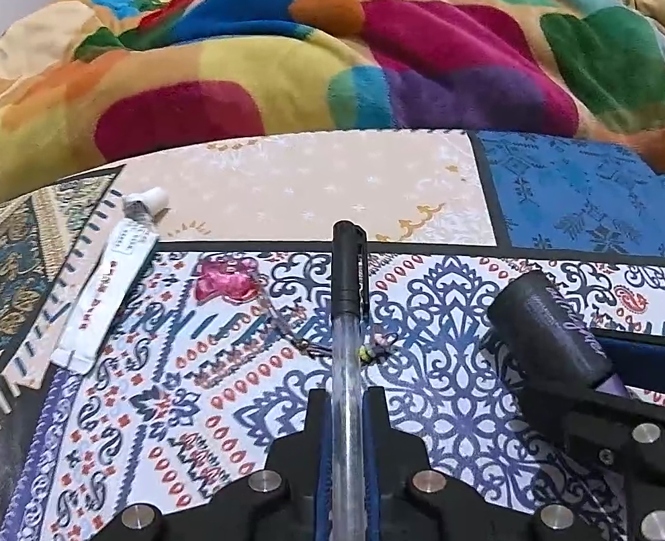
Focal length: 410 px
Distance of the flattened white tube at (116, 279) relative to the small shiny pink charm at (223, 281)?
0.052 m.
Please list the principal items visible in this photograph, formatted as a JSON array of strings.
["pen with a black cap", "white squeeze tube", "dark cylindrical container", "shiny pink item with a cord", "multicoloured blanket", "patterned bedsheet", "black gripper jaws"]
Camera-to-rumpled fleece blanket at (347, 52) range?
0.293 m.
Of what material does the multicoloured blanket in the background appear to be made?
Soft, plush fleece fabric
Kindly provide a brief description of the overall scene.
A black gripper holds a clear-barrelled pen with a black cap above a patterned sheet in a patchwork style. A white tube, a shiny pink item with a cord and a dark cylindrical container rest on the sheet. A plush blanket in many bright colours lies across the background.
What's the camera's distance to the flattened white tube at (116, 279)?
0.169 m.
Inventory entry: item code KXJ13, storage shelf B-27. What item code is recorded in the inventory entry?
The item code recorded in the entry is KXJ13.
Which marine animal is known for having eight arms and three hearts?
The octopus
